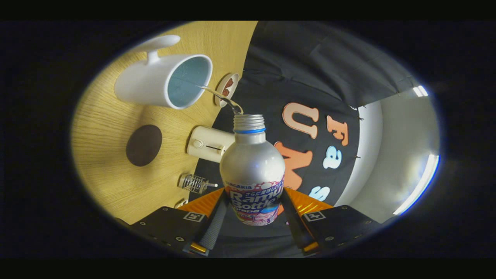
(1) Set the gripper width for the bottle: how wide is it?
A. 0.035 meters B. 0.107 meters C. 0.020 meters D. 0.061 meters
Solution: D
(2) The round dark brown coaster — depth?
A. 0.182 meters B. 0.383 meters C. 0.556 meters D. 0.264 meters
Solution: A
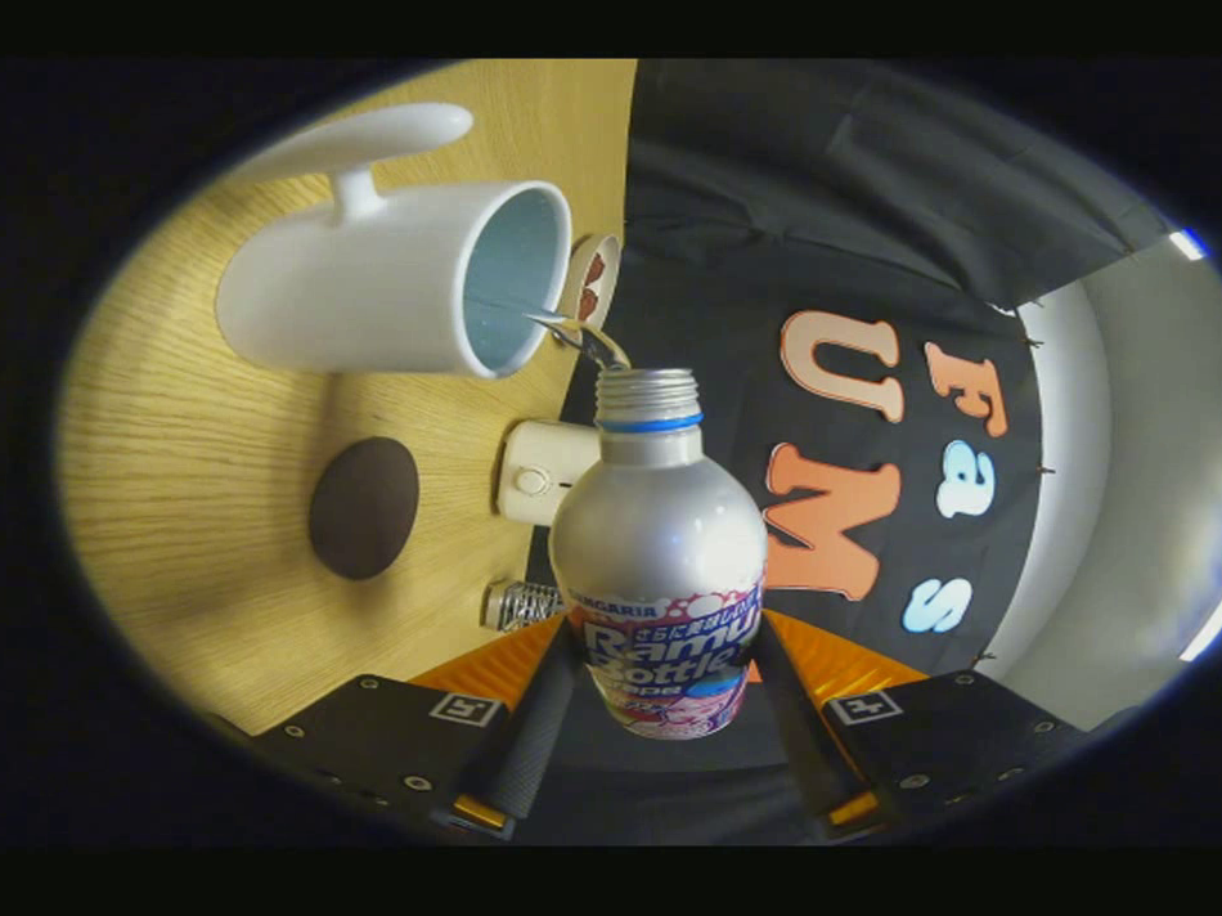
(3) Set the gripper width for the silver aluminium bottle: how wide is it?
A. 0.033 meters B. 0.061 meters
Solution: B
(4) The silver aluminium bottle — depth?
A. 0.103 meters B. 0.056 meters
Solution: A
